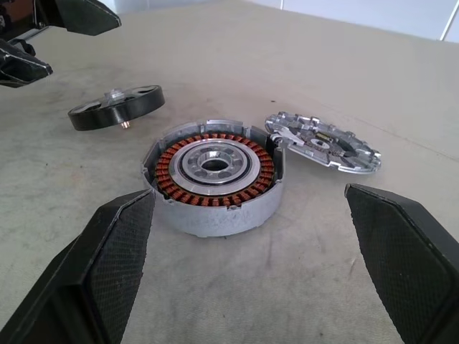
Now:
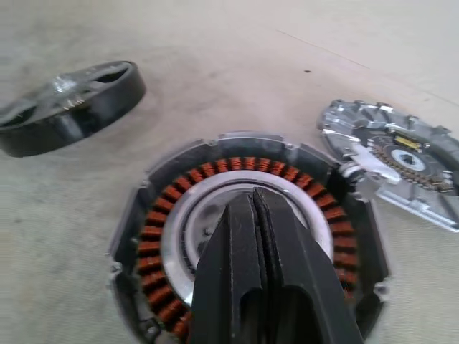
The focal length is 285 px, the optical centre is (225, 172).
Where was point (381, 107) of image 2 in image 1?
[312, 119]
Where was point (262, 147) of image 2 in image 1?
[231, 130]
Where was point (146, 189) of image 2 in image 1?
[162, 143]
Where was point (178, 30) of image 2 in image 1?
[188, 74]
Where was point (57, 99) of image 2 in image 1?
[110, 101]
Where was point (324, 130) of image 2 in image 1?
[267, 121]
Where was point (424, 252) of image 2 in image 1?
[322, 190]
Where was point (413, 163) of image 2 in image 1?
[323, 145]
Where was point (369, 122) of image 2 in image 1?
[302, 125]
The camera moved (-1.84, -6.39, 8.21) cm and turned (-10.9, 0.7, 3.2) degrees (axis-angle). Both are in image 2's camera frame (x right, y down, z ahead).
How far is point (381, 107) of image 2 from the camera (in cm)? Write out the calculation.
Same point in image 1: (312, 119)
Lens distortion: small
Without the rotation = (312, 119) rotated by (10.9, -0.7, -3.2) degrees = (308, 55)
Parallax in x = 308 - 381 = -73 px
Pixels from centre = 308 - 225 = 83 px
Depth = (focal length * move right - pixels from centre * move ahead) / parallax = (285 * (-1.84) - 83 * 8.21) / (-73) = (-524.4 - 681.43) / (-73) = -1205.83 / (-73) = 16.5 cm
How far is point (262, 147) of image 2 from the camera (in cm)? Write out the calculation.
Same point in image 1: (231, 130)
Lens distortion: small
Without the rotation = (231, 130) rotated by (10.9, -0.7, -3.2) degrees = (224, 72)
Parallax in y = 72 - 147 = -75 px
Pixels from centre = 72 - 172 = -100 px
Depth = (focal length * move down - pixels from centre * move ahead) / parallax = (285 * (-6.39) - (-100) * 8.21) / (-75) = (-1821.15 - (-821)) / (-75) = -1000.15 / (-75) = 13.3 cm
